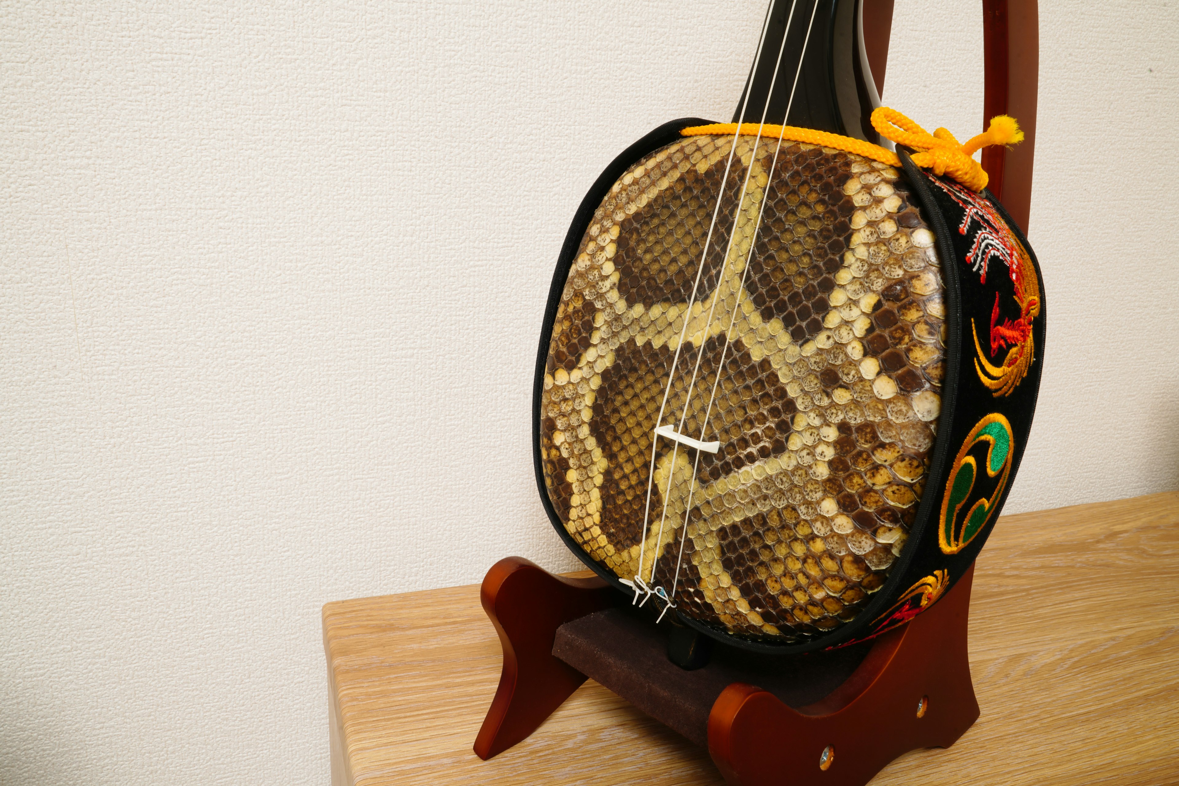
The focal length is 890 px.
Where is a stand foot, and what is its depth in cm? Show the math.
Pixel: (532, 646)
Opposite edges: (508, 747), (548, 573)
Apparent span = sqrt((548 - 508)^2 + (747 - 573)^2) = 179 px
True span ≈ 7.9 cm
Distance from the camera = focal length * true span / apparent span = 890 * 7.9 / 179 = 39.3 cm
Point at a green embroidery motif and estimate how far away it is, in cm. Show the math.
Pixel: (966, 483)
Opposite edges: (947, 553), (1001, 415)
Apparent span = sqrt((1001 - 947)^2 + (553 - 415)^2) = 148 px
True span ≈ 5.3 cm
Distance from the camera = focal length * true span / apparent span = 890 * 5.3 / 148 = 31.9 cm
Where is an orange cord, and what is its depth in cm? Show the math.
Pixel: (900, 132)
Opposite edges: (683, 130), (1022, 139)
Apparent span = sqrt((1022 - 683)^2 + (139 - 130)^2) = 339 px
True span ≈ 12.7 cm
Distance from the camera = focal length * true span / apparent span = 890 * 12.7 / 339 = 33.3 cm
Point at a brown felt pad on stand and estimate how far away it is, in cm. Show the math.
Pixel: (687, 691)
Opposite edges: (553, 653), (841, 684)
Apparent span = sqrt((841 - 553)^2 + (684 - 653)^2) = 290 px
True span ≈ 12.4 cm
Distance from the camera = focal length * true span / apparent span = 890 * 12.4 / 290 = 38.1 cm
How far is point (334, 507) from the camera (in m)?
0.506
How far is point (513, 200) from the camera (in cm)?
49.7
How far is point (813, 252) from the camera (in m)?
0.316
